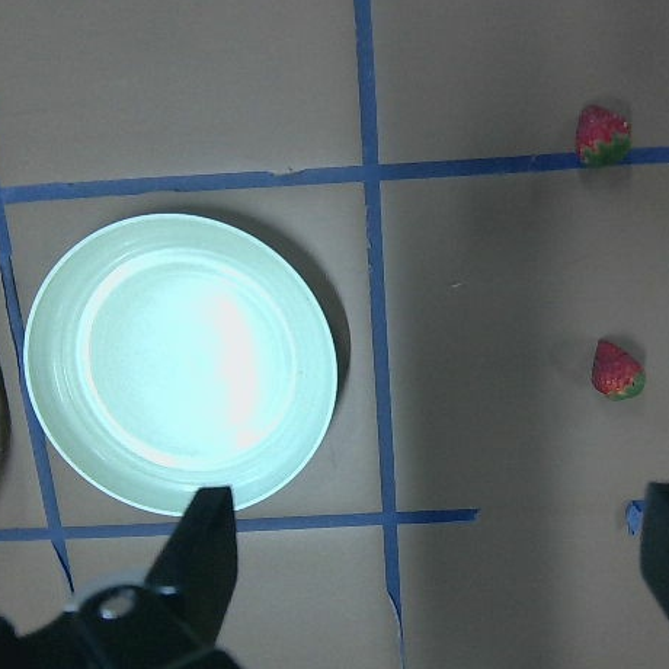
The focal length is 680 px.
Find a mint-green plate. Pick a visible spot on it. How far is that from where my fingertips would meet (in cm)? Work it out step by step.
Where the fingertips would meet: pixel (437, 505), depth ≈ 15.9 cm
Mint-green plate: pixel (181, 368), depth ≈ 44.8 cm
Ahead = object depth − fingertip depth = 44.8 − 15.9 = 28.9 cm
Right of the fingertips ≈ -14.8 cm
Down from the fingertips ≈ -2.0 cm
Straight-line distance = √(ahead² + right² + down²) = √(28.9² + (-14.8)² + (-2.0)²) = 32.5 cm
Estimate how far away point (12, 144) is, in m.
0.418
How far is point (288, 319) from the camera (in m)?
0.434
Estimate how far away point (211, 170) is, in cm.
42.1
